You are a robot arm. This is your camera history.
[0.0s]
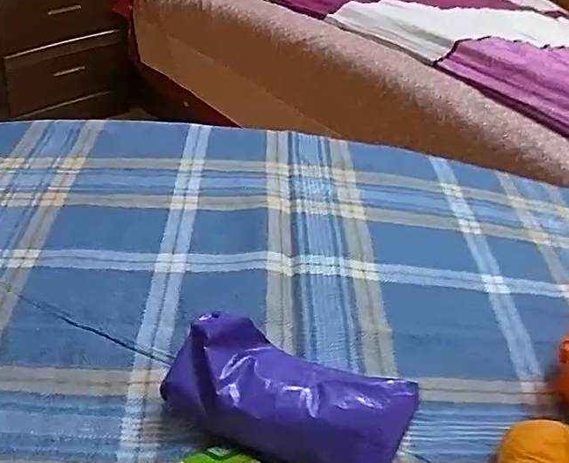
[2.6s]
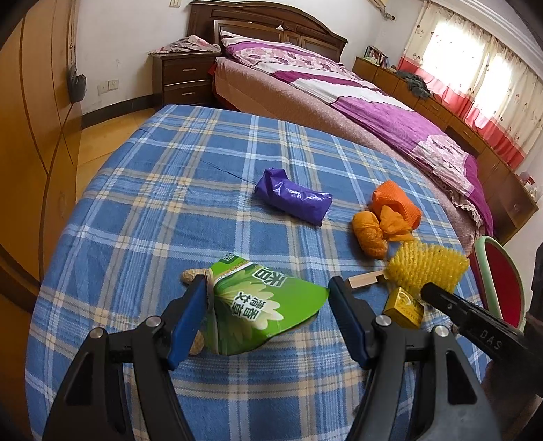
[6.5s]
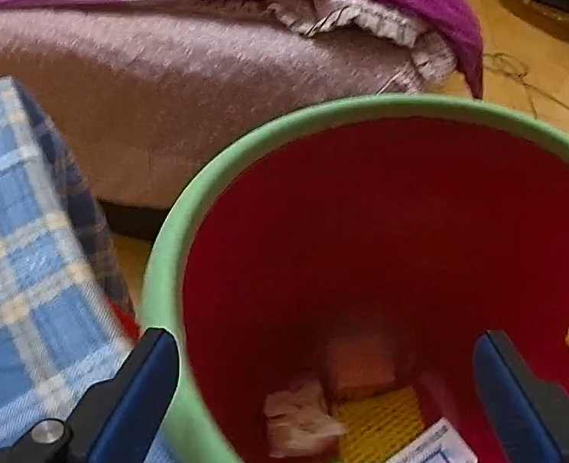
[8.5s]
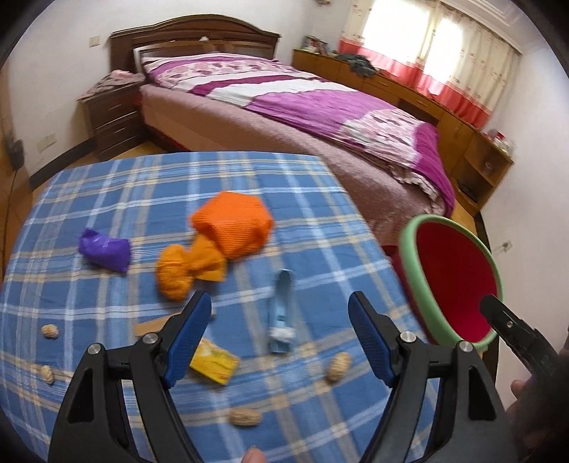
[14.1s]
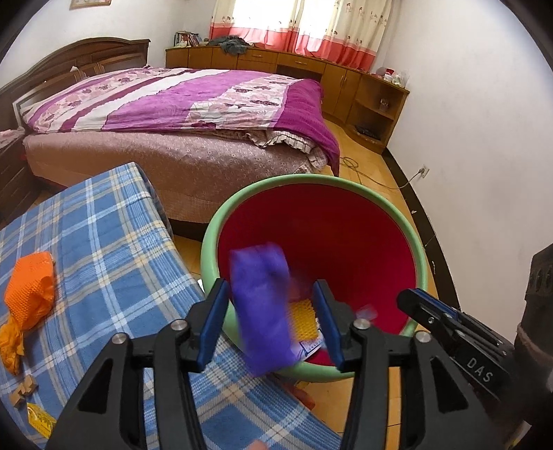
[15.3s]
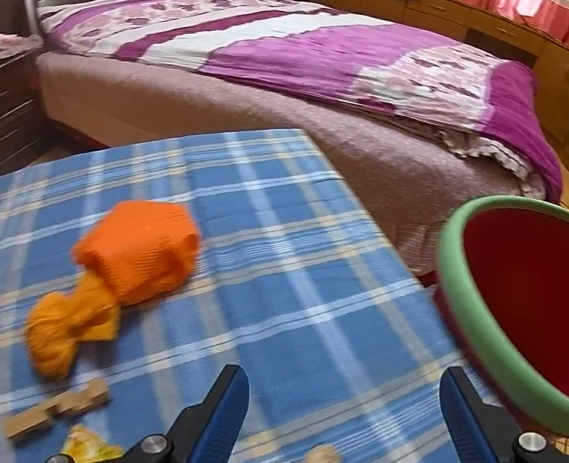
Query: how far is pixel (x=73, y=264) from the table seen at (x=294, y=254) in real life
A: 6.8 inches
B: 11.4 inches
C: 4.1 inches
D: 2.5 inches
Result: A
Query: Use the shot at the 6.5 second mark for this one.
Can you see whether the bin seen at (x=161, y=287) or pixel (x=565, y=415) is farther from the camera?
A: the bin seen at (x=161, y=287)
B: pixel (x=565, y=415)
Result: A
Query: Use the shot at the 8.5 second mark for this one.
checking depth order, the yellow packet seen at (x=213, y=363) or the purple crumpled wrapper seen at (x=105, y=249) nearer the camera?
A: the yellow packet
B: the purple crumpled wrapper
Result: A
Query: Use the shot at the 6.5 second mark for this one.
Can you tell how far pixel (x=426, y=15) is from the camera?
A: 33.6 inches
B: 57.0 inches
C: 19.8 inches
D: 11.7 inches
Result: C
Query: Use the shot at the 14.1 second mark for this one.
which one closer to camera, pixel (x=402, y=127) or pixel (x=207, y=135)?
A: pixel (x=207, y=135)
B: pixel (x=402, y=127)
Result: A
